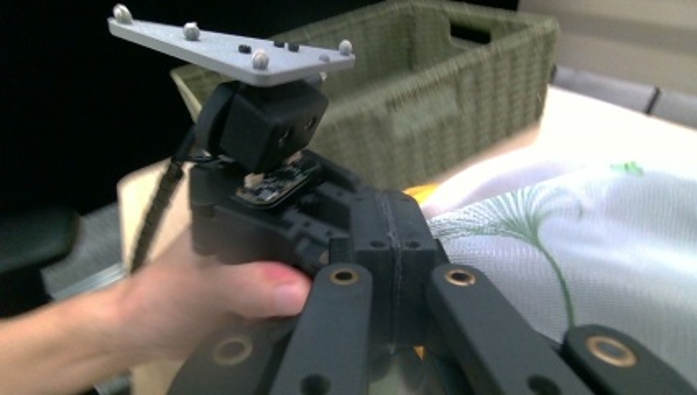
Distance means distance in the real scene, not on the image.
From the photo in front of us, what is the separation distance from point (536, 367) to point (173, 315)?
0.567 ft

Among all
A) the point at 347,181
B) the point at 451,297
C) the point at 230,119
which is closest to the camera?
the point at 451,297

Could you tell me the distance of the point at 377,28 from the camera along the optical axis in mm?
563

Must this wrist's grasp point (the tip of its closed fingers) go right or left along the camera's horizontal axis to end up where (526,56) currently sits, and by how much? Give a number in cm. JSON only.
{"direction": "right", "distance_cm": 18.4}

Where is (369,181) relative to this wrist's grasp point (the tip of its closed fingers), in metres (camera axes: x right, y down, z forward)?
(0.012, -0.021, 0.232)

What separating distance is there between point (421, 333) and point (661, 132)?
0.48 metres

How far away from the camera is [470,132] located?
0.39m

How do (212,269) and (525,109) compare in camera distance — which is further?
(525,109)

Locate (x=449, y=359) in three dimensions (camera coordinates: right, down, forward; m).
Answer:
(0.019, 0.030, 0.065)

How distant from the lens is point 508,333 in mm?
55

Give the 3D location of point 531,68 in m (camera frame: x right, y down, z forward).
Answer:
(0.204, -0.143, 0.394)

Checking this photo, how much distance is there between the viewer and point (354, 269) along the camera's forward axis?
0.237ft

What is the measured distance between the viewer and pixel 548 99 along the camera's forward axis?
49.2cm

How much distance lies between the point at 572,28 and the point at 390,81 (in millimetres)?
1149

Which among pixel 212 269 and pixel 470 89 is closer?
pixel 212 269

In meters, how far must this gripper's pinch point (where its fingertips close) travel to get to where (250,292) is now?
0.07

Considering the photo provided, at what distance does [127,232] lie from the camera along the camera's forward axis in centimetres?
41.8

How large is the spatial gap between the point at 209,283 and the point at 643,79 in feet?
5.14

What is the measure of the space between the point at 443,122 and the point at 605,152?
19.5 centimetres

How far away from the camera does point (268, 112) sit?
0.14m

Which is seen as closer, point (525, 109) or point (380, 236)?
point (380, 236)

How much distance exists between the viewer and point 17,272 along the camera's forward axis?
335 millimetres

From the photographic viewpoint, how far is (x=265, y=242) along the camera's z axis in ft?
0.48

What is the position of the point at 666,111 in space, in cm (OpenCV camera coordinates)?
(112.3, -30.2, 125.0)

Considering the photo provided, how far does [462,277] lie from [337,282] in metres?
0.03

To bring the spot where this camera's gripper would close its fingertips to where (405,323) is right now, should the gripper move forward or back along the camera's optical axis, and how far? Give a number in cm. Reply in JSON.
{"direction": "back", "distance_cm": 3.2}

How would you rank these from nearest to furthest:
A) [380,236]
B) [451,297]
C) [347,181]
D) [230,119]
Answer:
1. [451,297]
2. [380,236]
3. [230,119]
4. [347,181]
